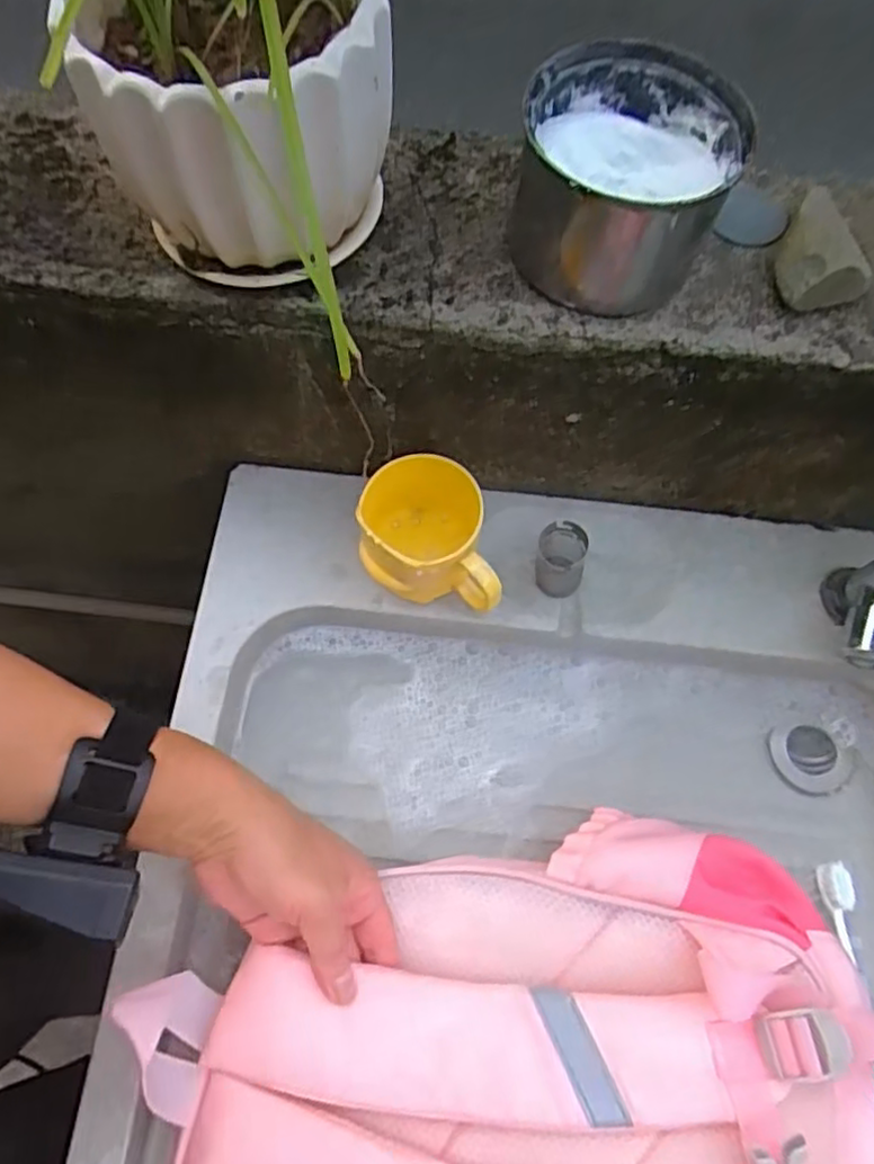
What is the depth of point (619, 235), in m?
0.327
